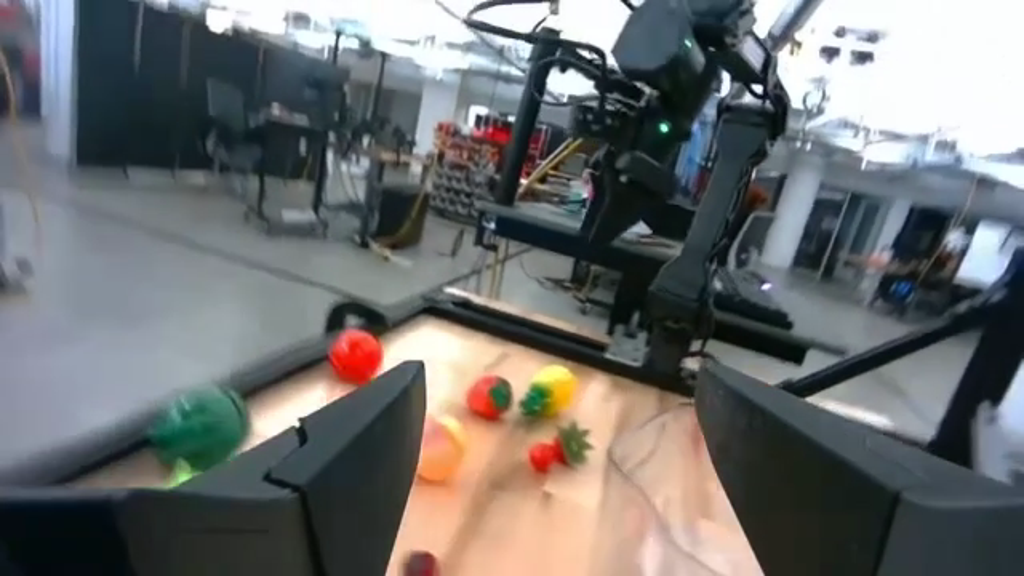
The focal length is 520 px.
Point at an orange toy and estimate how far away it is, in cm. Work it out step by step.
Location: (442, 448)
Edges: (438, 482), (448, 416)
Size in the image = √((448 − 438)² + (482 − 416)²) = 67 px
True size ≈ 5.0 cm
Distance from the camera = focal length × true size ÷ size in the image = 520 × 5.0 ÷ 67 = 38.8 cm
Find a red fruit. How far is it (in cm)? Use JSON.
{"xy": [357, 352], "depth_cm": 49.5}
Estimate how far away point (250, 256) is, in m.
3.13
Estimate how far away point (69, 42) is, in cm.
358.0
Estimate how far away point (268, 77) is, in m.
4.14
